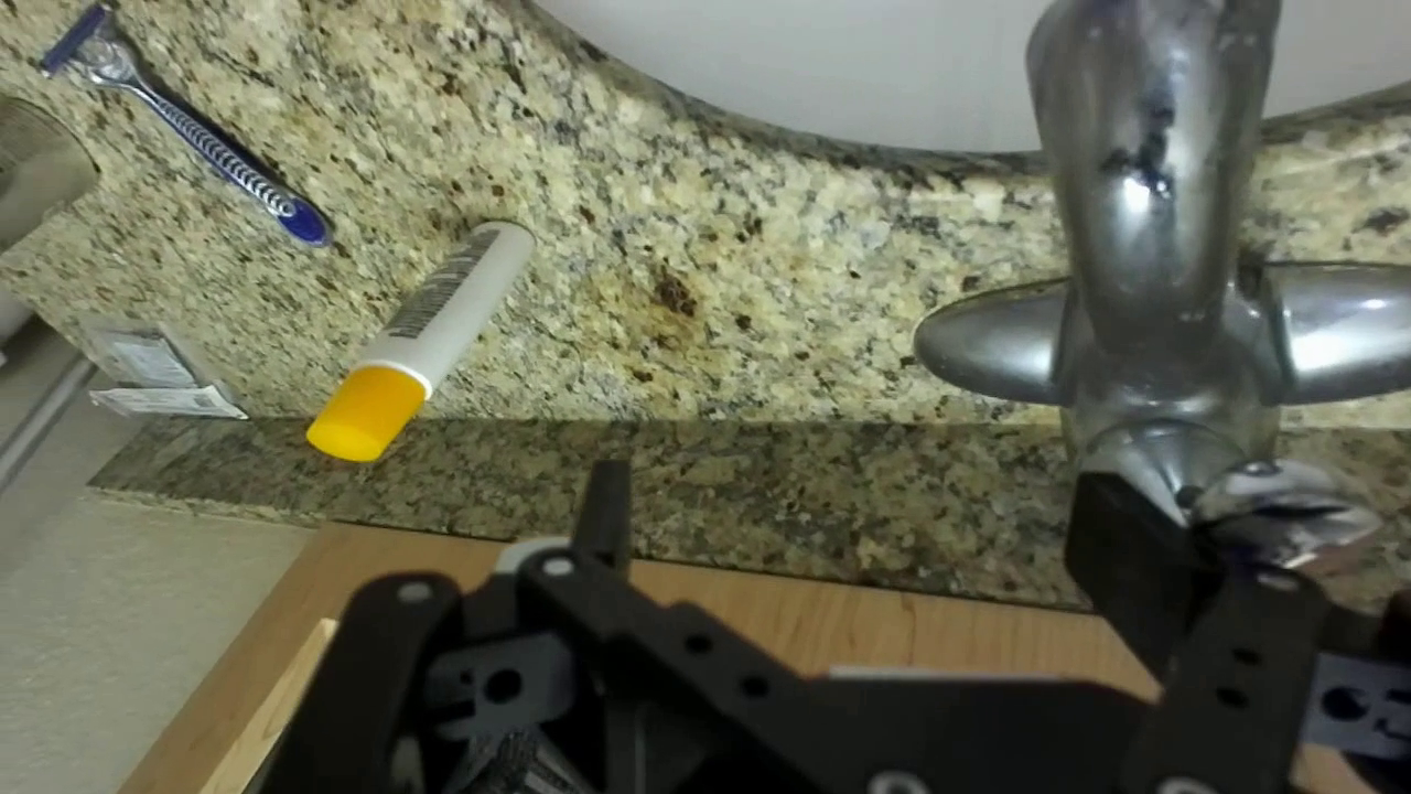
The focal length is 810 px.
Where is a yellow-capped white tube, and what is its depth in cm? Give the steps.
Location: (447, 314)
Edges: (334, 457), (512, 222)
Size in the image = √((512 - 334)² + (457 - 222)²) = 295 px
True size ≈ 11.7 cm
Depth = focal length × true size / size in the image = 810 × 11.7 / 295 = 32.1 cm
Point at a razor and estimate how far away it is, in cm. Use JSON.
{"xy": [209, 145], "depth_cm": 35.9}
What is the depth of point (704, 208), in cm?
29.3
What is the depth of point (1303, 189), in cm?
21.2
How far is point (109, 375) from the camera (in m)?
0.64
